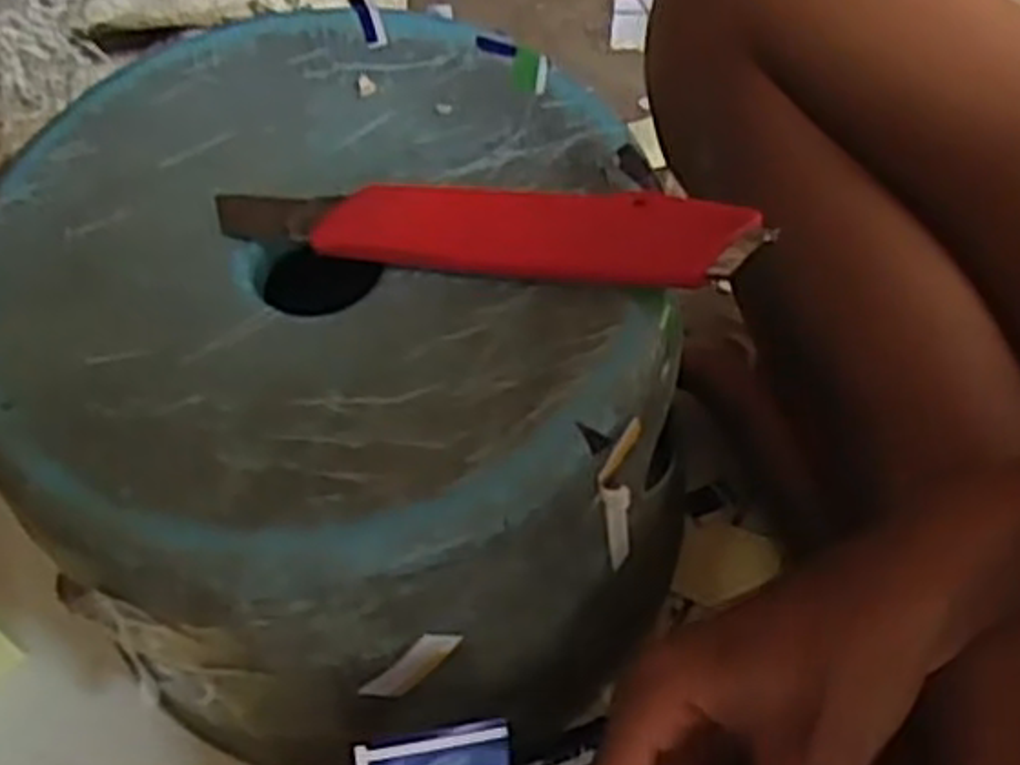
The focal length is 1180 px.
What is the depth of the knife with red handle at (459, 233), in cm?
37.2
